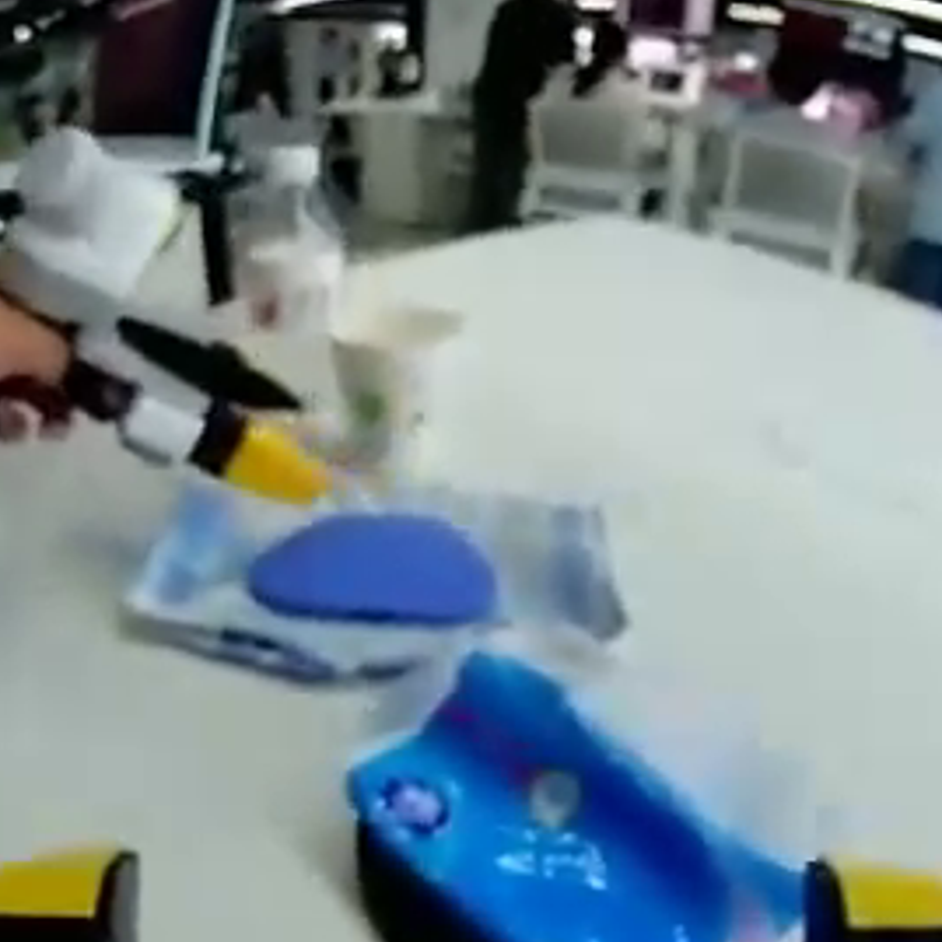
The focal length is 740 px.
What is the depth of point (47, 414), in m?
0.306
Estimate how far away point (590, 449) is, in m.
0.456
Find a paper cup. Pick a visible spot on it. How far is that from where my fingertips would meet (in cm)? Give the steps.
Where the fingertips would meet: at (515, 838), depth ≈ 12.8 cm
Paper cup: at (390, 351), depth ≈ 37.8 cm
Ahead = object depth - fingertip depth = 37.8 - 12.8 = 25.0 cm
Right of the fingertips ≈ -4.5 cm
Down from the fingertips ≈ -15.1 cm
Total distance = √(ahead² + right² + down²) = √(25.0² + (-4.5)² + (-15.1)²) = 29.6 cm
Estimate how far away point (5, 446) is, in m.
0.452
